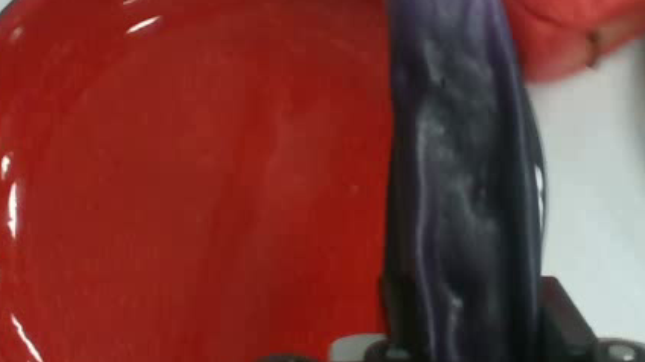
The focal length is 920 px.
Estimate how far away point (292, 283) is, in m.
0.358
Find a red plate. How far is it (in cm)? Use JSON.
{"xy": [146, 210], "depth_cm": 37.3}
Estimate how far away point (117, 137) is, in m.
0.382
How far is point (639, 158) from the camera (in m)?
0.358
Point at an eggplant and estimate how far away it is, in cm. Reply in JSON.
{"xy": [461, 276], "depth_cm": 16.2}
